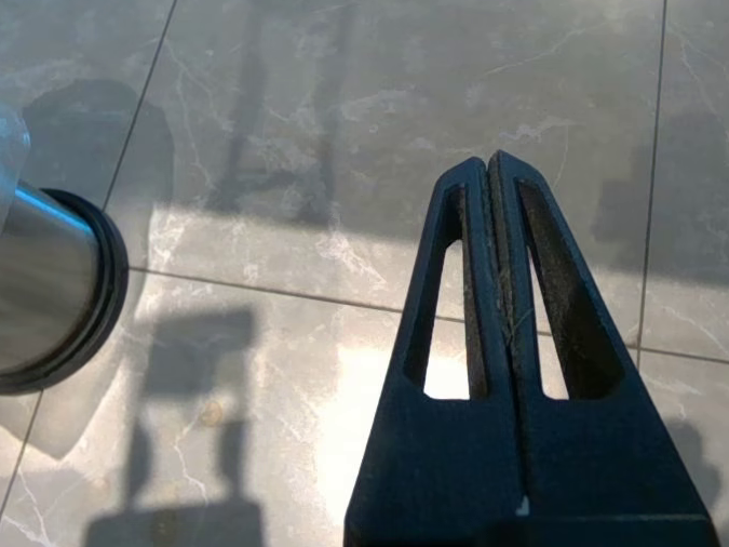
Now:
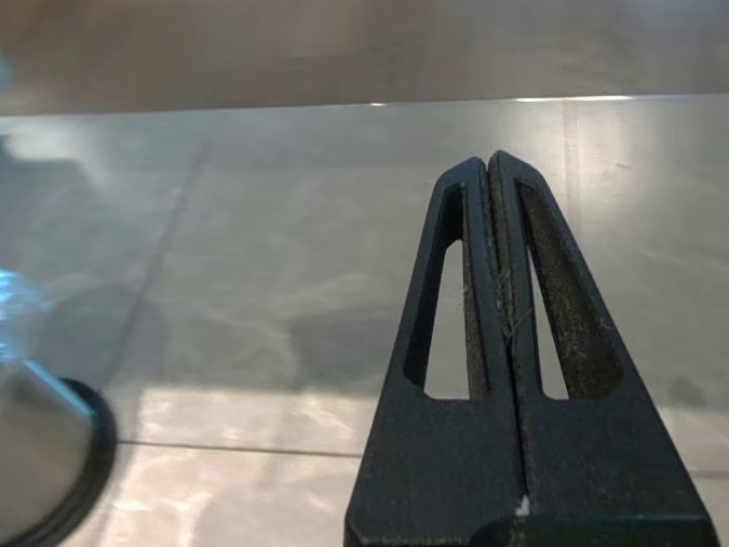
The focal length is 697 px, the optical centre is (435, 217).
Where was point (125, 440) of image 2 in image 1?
[136, 267]
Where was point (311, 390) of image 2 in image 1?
[342, 230]
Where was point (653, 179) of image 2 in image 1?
out of view
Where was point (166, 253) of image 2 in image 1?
[169, 43]
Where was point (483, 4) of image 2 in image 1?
out of view
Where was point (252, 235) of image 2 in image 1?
[270, 28]
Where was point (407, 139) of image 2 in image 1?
out of view
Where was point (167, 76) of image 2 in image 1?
out of view
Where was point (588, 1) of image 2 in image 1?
out of view
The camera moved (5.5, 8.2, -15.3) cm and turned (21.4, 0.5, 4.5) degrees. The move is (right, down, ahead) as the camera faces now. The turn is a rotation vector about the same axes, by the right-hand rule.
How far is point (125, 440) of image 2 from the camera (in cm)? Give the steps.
Same point in image 1: (136, 267)
Lens distortion: small
Corrected for the turn = (136, 267) rotated by (-21.4, -0.5, -4.5) degrees = (111, 578)
Shift in y = 578 − 440 = 138 px
Pixels from centre = 578 − 217 = 361 px
Depth = (focal length × move down − pixels from centre × move ahead) ÷ shift = (697 × 8.2 − 361 × (-15.3)) ÷ 138 = (5715.4 − (-5523.3)) ÷ 138 = 11238.7 ÷ 138 = 81.4 cm
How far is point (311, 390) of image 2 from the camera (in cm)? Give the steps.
Same point in image 1: (342, 230)
Lens distortion: small
Corrected for the turn = (342, 230) rotated by (-21.4, -0.5, -4.5) degrees = (340, 514)
Shift in y = 514 − 390 = 124 px
Pixels from centre = 514 − 217 = 297 px
Depth = (focal length × move down − pixels from centre × move ahead) ÷ shift = (697 × 8.2 − 297 × (-15.3)) ÷ 124 = (5715.4 − (-4544.1)) ÷ 124 = 10259.5 ÷ 124 = 82.7 cm
